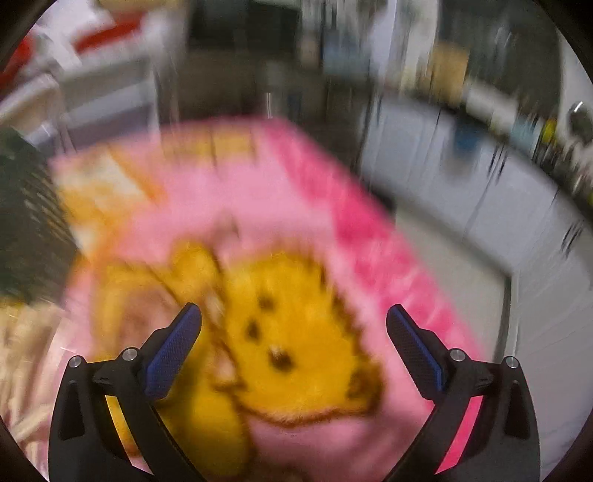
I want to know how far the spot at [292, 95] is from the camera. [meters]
0.824 m from the camera.

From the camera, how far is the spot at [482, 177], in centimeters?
The depth is 88.6 cm.

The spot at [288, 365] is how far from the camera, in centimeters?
About 11.9 cm.

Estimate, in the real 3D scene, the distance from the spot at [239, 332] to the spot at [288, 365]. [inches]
I'd say 1.4 in.

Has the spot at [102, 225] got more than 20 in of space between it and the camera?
No.

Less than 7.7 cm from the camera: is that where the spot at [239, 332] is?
No.

